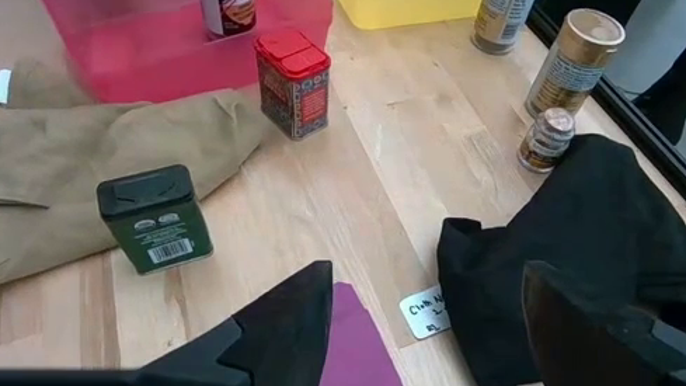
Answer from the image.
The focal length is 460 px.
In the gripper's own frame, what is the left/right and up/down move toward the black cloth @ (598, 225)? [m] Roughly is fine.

Right: 0.17 m, down: 0.10 m

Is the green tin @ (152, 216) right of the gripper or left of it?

Left

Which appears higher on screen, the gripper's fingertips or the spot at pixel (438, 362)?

The gripper's fingertips

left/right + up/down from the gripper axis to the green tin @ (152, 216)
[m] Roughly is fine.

Left: 0.17 m, down: 0.06 m

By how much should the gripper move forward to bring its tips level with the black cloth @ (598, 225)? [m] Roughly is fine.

0.26 m

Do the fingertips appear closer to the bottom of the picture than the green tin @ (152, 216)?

Yes

